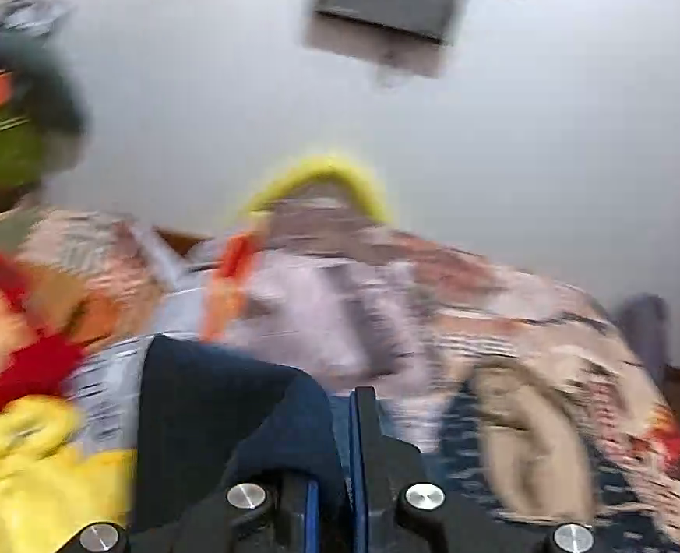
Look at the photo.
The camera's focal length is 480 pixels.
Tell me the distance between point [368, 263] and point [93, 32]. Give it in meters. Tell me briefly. The distance of point [368, 263] from point [93, 32] is about 1.27 m.
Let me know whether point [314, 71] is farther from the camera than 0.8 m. Yes
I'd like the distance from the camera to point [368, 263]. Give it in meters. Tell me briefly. The camera sees point [368, 263] at a depth of 0.68 m.
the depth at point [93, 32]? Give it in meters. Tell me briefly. The depth of point [93, 32] is 1.24 m.
